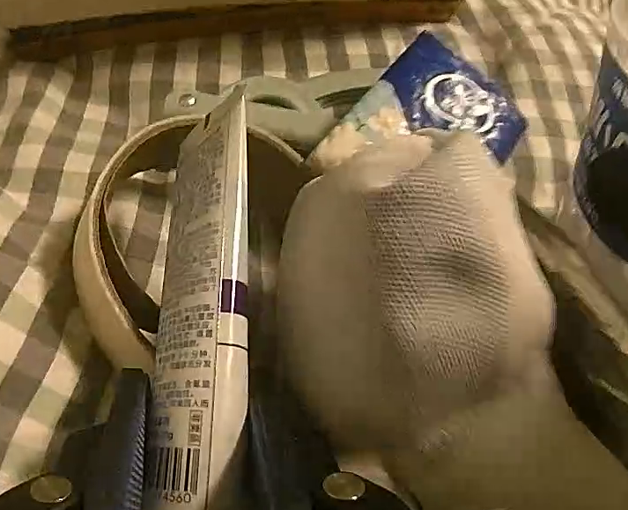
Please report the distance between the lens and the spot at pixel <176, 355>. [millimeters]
Somewhere near 104 millimeters.

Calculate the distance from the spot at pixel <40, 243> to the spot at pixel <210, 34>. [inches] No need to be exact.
approx 5 inches

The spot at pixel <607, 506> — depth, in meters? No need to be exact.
The depth is 0.09 meters.

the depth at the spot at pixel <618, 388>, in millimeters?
About 108 millimeters from the camera.

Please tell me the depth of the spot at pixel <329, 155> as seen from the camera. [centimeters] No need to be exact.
Approximately 17 centimeters.

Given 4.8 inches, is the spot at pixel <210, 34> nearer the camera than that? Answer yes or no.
No

